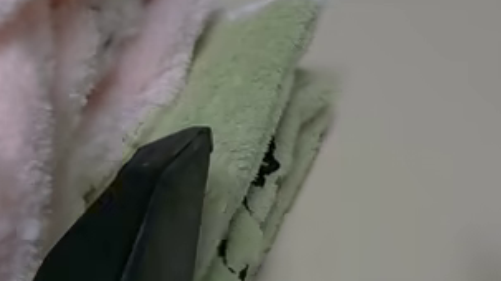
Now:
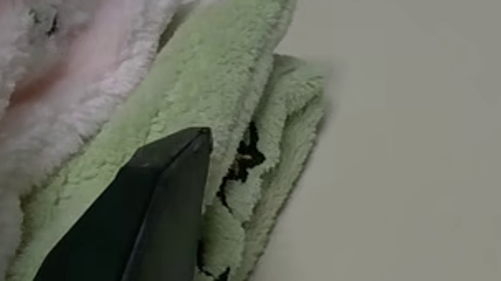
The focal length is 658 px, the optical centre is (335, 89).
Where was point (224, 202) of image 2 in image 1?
[246, 206]
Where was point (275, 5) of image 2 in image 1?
[300, 27]
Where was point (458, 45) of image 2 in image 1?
[448, 66]
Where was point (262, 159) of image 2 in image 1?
[277, 166]
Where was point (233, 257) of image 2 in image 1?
[252, 255]
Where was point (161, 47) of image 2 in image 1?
[195, 58]
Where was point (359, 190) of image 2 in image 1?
[356, 198]
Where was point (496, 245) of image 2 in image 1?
[474, 258]
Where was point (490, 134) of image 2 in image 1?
[473, 156]
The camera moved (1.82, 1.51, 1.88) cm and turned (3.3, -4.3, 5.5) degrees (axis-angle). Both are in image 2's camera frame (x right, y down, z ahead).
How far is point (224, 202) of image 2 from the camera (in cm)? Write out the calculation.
Match in image 1: (246, 206)
Lens distortion: small
Without the rotation = (246, 206) rotated by (-3.3, 4.3, -5.5) degrees = (309, 250)
Shift in x = 309 - 224 = 85 px
Pixels from centre = 309 - 335 = -26 px
Depth = (focal length * move right - pixels from centre * move ahead) / shift = (658 * 1.82 - (-26) * 1.88) / 85 = (1197.56 - (-48.88)) / 85 = 1246.44 / 85 = 14.7 cm
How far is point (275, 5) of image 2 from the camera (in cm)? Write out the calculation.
Match in image 1: (300, 27)
Lens distortion: small
Without the rotation = (300, 27) rotated by (-3.3, 4.3, -5.5) degrees = (345, 66)
Shift in x = 345 - 275 = 70 px
Pixels from centre = 345 - 335 = 10 px
Depth = (focal length * move right - pixels from centre * move ahead) / shift = (658 * 1.82 - 10 * 1.88) / 70 = (1197.56 - 18.8) / 70 = 1178.76 / 70 = 16.8 cm
